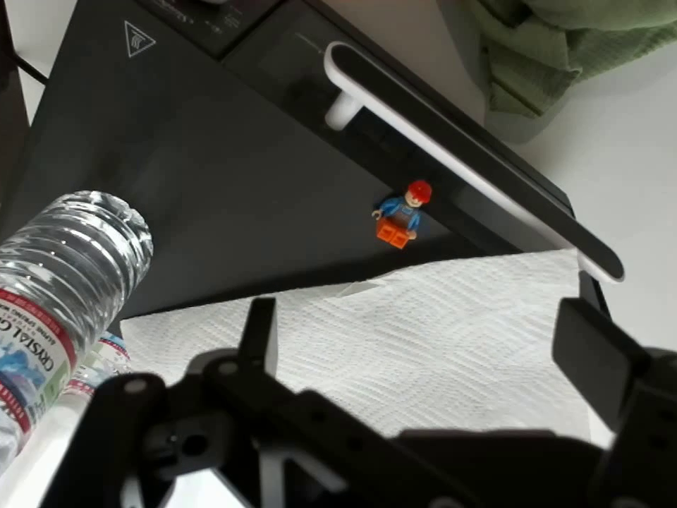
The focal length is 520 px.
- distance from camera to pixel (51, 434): 66.7cm
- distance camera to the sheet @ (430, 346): 32.1cm
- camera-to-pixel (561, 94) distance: 41.4cm
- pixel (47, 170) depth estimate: 28.6cm
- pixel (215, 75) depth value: 25.0cm
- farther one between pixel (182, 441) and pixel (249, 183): Pixel (249, 183)
